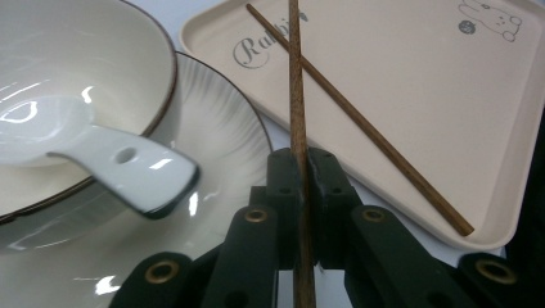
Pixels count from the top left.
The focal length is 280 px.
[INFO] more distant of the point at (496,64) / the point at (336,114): The point at (496,64)
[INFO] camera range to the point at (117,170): 7 centimetres
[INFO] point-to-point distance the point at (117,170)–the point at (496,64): 35 centimetres
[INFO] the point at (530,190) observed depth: 19 centimetres
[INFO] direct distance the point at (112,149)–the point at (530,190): 25 centimetres
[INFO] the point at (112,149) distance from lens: 8 centimetres
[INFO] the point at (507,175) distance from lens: 20 centimetres
